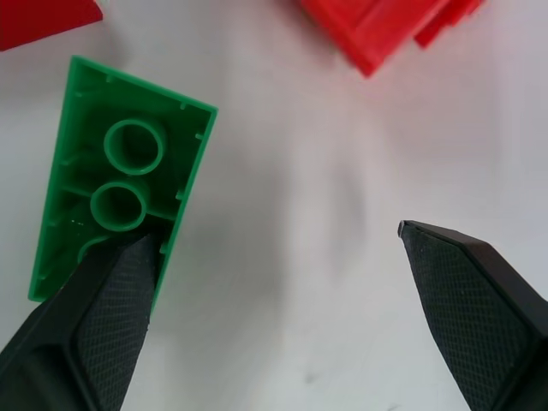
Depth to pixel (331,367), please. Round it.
Maybe 0.12m.
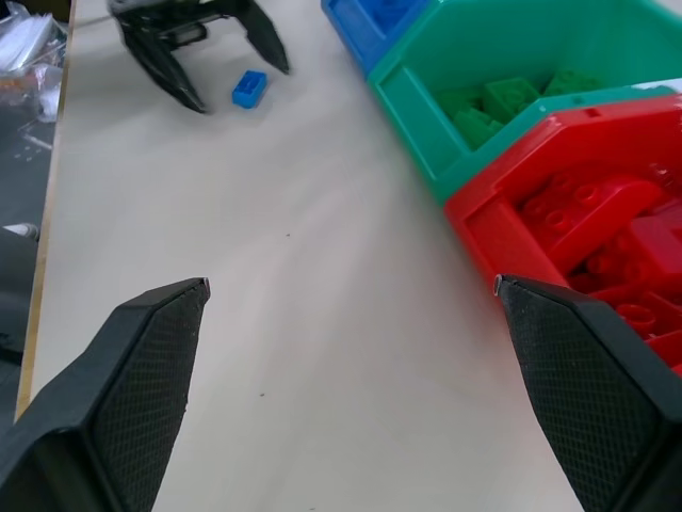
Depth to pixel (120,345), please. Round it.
Maybe 0.06m.
